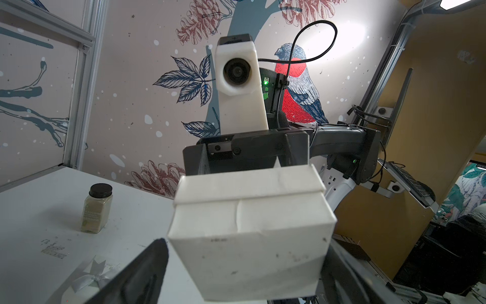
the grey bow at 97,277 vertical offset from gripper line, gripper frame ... 24.2 centimetres down
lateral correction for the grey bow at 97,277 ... Left
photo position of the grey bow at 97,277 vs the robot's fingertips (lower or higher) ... Lower
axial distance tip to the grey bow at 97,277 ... 11.3 centimetres
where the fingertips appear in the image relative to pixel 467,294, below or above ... Above
